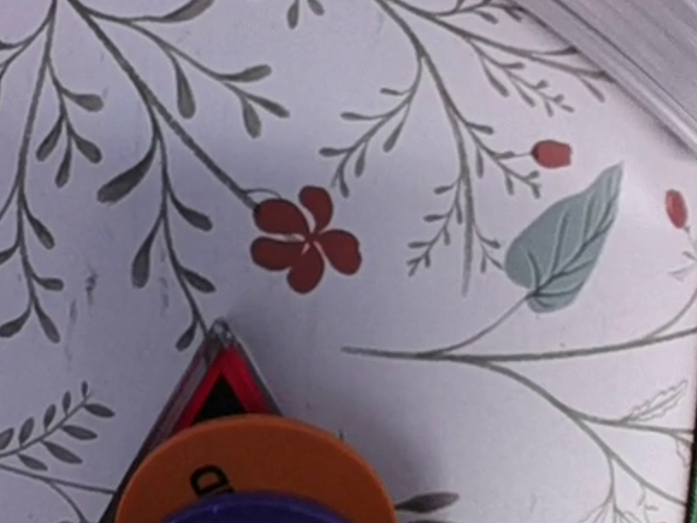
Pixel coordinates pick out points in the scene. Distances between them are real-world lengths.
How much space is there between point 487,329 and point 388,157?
0.117ft

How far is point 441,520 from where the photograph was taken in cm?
10.6

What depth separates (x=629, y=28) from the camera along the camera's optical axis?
7.9cm

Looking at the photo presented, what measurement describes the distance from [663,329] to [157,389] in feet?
0.328

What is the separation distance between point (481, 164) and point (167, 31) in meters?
0.061

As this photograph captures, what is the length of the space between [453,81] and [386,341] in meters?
0.048

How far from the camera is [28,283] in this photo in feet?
0.315

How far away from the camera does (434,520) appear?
0.106 metres

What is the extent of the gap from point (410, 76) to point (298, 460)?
6.8 centimetres

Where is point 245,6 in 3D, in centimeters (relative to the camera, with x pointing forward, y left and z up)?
(9.8, 1.8, 4.6)

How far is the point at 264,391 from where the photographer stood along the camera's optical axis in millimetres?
94

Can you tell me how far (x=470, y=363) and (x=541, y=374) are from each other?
15 mm

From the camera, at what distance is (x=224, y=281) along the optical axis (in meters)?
0.100

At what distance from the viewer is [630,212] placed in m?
0.107

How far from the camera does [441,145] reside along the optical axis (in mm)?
103

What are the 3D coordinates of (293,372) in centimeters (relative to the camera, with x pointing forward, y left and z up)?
(10.2, 1.0, -2.0)

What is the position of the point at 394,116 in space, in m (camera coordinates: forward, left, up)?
(0.102, -0.008, 0.026)

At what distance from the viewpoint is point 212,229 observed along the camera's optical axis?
0.326 ft
